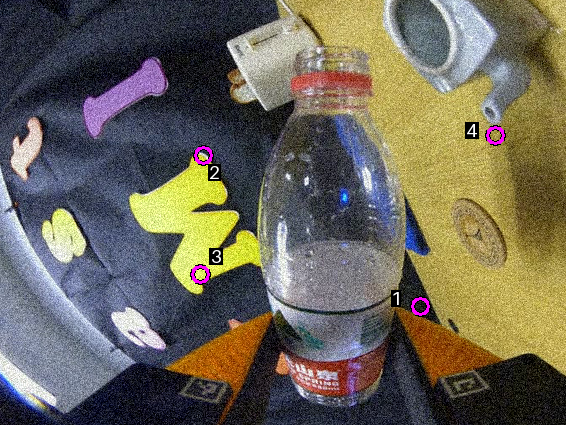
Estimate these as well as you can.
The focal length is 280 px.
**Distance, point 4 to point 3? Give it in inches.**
27.7

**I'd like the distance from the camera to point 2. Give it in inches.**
25.2

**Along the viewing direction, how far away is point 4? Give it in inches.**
5.9

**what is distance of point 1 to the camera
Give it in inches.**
24.3

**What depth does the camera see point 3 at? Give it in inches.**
26.9

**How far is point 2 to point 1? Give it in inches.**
28.2

